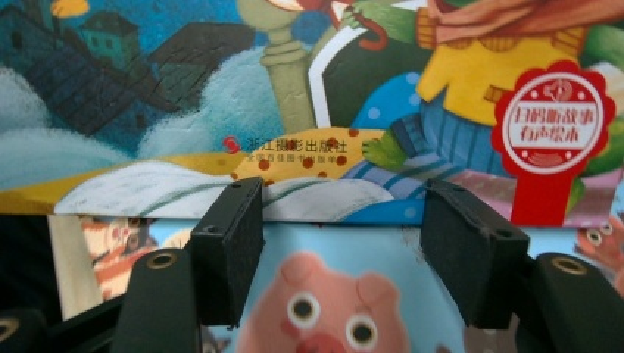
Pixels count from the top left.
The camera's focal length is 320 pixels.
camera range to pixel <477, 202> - 7.7 centimeters
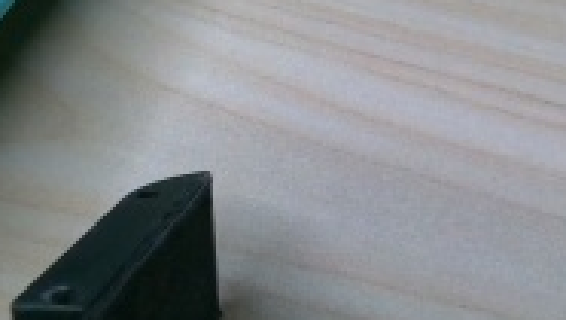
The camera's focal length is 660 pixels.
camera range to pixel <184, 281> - 8.1 centimeters
